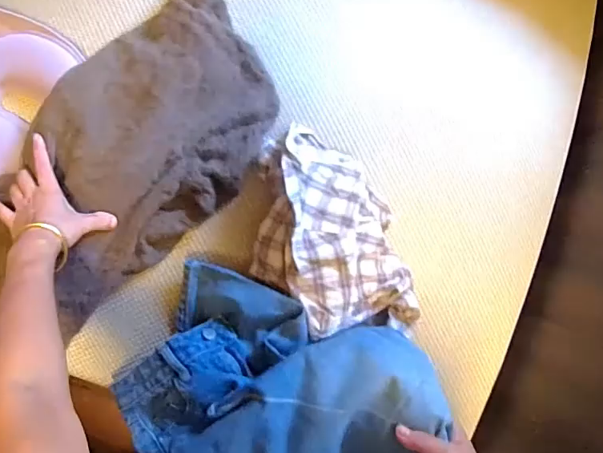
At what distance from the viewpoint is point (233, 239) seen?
0.628 m

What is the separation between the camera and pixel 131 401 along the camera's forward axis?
0.569m

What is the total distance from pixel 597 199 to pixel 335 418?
0.507m

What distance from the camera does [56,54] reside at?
564 millimetres

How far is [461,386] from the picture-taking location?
2.216 ft

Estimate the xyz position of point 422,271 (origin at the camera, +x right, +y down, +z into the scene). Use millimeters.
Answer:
(166, 61, 661)

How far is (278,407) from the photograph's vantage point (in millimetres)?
507

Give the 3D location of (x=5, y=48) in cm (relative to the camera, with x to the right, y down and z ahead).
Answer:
(-39.9, -24.9, 54.9)

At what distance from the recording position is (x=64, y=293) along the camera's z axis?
1.826 ft

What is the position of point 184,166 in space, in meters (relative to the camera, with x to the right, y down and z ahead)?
(-0.142, -0.074, 0.584)

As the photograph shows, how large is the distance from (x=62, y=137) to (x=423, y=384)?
0.505 meters

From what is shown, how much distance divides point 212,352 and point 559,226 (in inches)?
21.47

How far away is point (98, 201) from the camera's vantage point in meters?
0.563

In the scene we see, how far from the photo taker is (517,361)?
0.677 metres

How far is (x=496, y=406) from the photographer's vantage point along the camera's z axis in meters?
0.681
